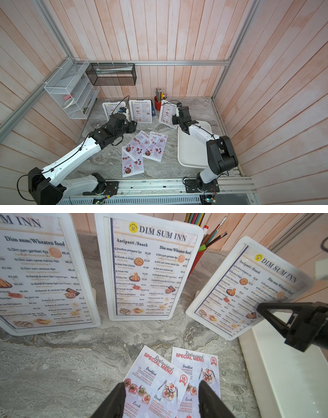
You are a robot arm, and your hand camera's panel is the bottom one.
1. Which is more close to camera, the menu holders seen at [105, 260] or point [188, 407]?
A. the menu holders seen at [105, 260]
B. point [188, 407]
A
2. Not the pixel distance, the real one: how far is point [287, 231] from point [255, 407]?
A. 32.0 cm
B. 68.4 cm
B
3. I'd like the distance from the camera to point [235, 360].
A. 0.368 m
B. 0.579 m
A
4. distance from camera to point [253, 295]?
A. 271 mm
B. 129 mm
A
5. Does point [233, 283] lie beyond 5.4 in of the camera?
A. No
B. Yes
B
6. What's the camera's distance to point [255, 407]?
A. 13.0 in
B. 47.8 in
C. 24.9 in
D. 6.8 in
A
